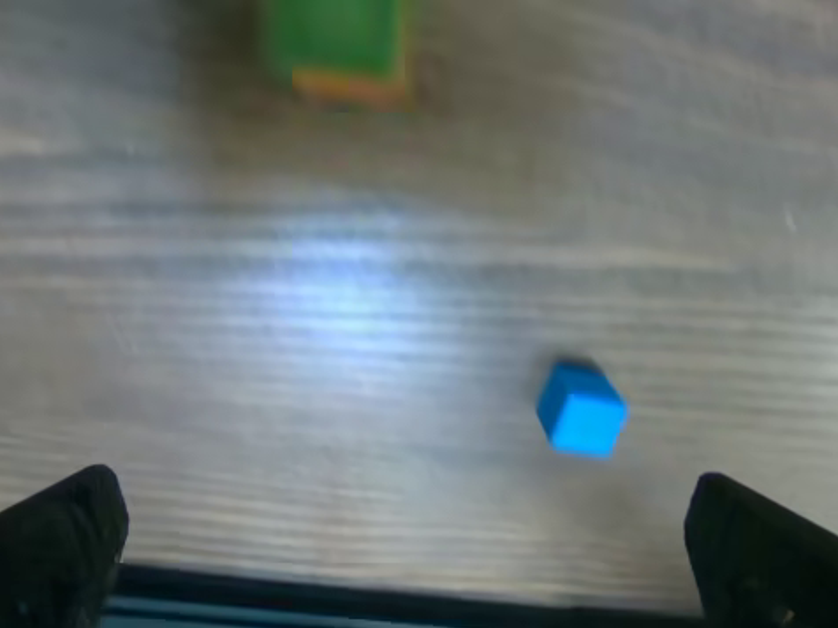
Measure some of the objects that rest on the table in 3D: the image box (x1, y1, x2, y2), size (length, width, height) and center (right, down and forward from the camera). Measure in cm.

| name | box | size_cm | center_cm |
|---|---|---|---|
| blue cube | [537, 362, 627, 459] | [3.1, 3.0, 2.6] | [6.7, 3.8, 24.8] |

